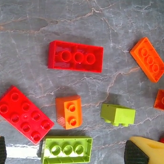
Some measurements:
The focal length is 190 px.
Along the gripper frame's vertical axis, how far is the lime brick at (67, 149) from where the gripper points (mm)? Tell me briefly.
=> Should be 112 millimetres down.
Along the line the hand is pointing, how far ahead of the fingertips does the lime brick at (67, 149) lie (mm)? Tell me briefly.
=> Around 100 millimetres forward.
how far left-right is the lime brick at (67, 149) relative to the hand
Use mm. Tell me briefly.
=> Something like 3 millimetres to the right.
